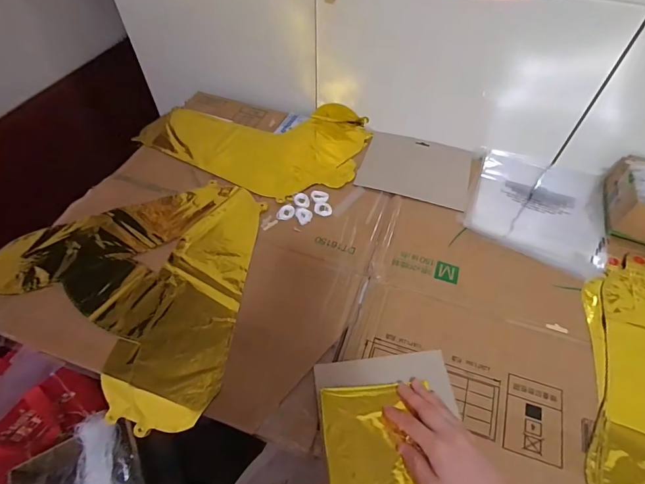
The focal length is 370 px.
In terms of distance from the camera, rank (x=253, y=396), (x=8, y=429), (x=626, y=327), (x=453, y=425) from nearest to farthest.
(x=453, y=425)
(x=253, y=396)
(x=626, y=327)
(x=8, y=429)

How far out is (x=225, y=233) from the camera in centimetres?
59.2

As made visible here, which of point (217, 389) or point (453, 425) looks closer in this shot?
point (453, 425)

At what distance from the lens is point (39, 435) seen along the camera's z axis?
0.885 m

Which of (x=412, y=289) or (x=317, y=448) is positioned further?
(x=412, y=289)

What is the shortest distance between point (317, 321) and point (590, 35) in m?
0.576

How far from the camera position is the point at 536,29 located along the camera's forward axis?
59.2cm

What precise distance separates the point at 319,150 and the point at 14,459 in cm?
97.9

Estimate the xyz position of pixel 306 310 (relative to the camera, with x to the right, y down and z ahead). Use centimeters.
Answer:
(-2.1, 9.5, 51.3)

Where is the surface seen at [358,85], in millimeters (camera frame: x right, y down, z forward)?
(68, -287, 710)

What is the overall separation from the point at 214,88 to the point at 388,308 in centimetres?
77.7

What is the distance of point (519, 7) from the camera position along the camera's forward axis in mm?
583

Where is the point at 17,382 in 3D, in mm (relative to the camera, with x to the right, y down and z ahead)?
(-754, 350, 935)

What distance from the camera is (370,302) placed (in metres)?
0.519

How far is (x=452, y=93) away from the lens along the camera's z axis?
0.703 metres

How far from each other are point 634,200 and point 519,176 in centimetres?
19.7

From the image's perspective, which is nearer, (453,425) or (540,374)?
(453,425)

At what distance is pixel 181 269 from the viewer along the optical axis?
1.792 ft

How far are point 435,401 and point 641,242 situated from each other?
0.441 metres

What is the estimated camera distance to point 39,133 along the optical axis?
92.9cm

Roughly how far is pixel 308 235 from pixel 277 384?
0.233 metres

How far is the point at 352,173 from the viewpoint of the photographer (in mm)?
679

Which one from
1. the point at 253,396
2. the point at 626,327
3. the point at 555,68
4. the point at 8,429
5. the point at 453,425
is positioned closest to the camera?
the point at 453,425
